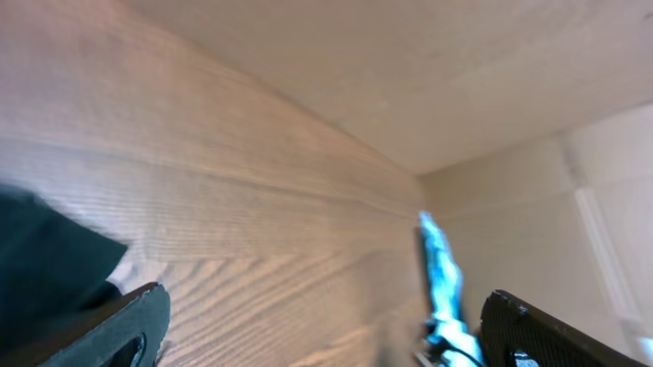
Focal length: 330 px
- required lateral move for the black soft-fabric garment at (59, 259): left
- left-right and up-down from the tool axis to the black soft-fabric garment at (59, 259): left by 16.9cm; down by 6.2cm
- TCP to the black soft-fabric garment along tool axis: 9.4cm
